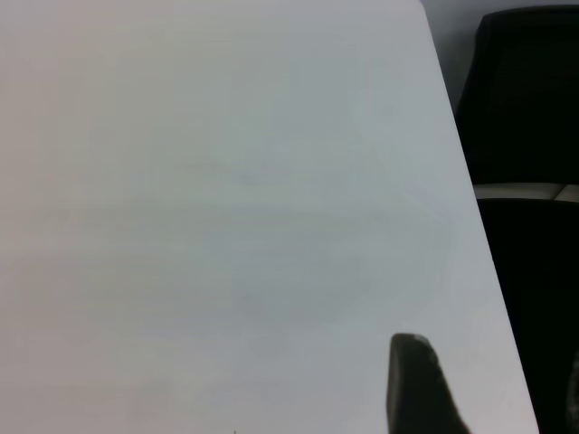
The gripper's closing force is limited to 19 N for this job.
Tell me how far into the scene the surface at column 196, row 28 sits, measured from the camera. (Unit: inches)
26.5 in
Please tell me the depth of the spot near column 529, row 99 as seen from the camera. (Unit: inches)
36.2 in
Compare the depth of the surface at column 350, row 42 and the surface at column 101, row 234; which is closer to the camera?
the surface at column 101, row 234
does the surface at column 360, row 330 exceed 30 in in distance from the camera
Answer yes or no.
no
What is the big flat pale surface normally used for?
It looks like a tabletop, which is normally used for putting things on.
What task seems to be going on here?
No clear task can be made out, as the gripper is just over a bare surface.
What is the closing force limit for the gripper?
19 N
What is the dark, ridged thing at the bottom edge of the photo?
Probably a gripper finger
